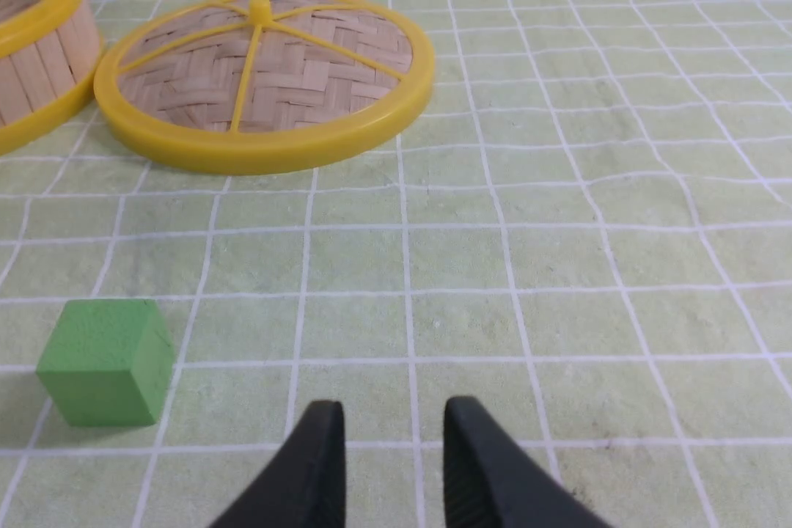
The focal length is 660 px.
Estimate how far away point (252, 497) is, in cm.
8.3
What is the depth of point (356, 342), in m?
0.288
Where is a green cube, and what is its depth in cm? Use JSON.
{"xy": [102, 360], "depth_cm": 23.8}
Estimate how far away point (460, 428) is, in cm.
10.1
